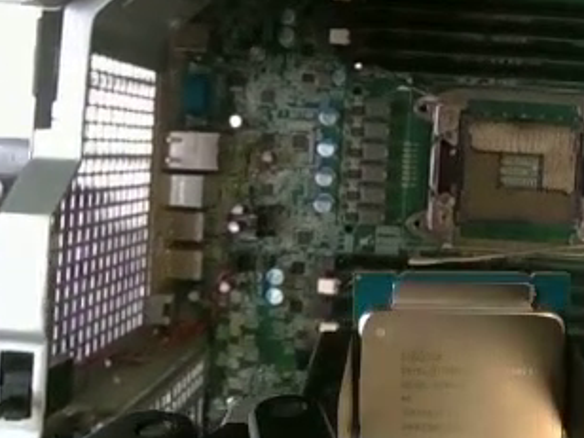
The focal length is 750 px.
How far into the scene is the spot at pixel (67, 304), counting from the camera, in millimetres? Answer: 252 mm
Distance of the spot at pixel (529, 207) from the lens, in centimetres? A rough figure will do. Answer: 35 cm
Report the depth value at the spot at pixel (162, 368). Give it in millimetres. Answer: 327 mm
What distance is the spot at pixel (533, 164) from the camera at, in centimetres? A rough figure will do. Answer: 34 cm
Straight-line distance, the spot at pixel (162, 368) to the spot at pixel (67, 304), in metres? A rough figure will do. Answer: 0.08 m
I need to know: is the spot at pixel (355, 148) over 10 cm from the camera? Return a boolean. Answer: true
